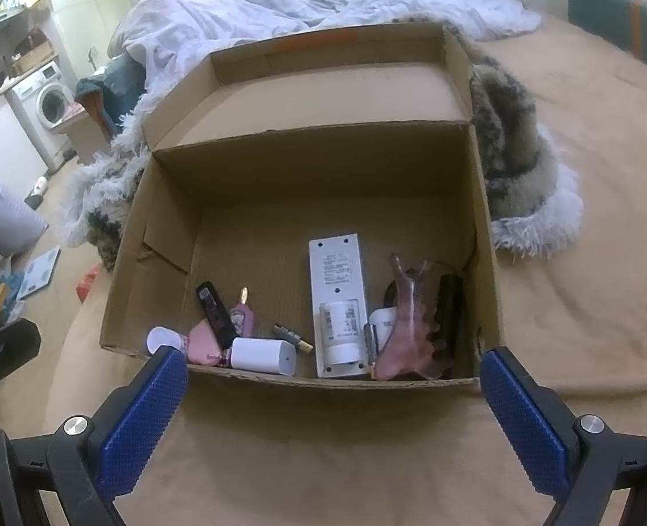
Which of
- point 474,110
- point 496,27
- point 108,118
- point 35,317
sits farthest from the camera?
point 35,317

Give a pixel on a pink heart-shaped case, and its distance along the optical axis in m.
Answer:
[203, 342], 0.299 m

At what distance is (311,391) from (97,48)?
352.3cm

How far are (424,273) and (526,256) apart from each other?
0.110 meters

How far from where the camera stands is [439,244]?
30.6cm

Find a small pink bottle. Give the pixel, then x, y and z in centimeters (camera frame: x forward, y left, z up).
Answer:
(242,317), at (31.0, 7.2, -4.9)

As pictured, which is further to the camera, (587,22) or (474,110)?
(587,22)

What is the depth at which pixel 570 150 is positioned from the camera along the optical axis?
40.0 centimetres

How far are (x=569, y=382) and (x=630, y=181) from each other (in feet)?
1.049

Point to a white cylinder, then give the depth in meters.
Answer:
[264, 357], 0.264 meters

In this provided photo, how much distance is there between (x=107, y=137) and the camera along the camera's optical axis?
1.794 ft

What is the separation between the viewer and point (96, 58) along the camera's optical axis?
2.284m

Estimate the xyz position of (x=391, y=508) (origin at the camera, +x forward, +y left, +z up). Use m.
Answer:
(0.200, -0.045, -0.171)

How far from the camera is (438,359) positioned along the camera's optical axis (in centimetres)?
25.3

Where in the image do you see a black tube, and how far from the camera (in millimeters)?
(215,311), 308 millimeters

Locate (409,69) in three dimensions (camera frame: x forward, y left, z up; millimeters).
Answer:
(324, -89, 201)

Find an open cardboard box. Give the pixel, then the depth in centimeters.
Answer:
(315, 161), 29.5 centimeters

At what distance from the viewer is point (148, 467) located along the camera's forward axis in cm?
24.3

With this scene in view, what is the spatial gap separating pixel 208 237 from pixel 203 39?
0.512 meters

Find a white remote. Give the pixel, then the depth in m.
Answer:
[337, 299], 0.288 m

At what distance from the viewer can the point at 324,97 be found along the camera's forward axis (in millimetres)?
296

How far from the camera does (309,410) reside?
0.860ft
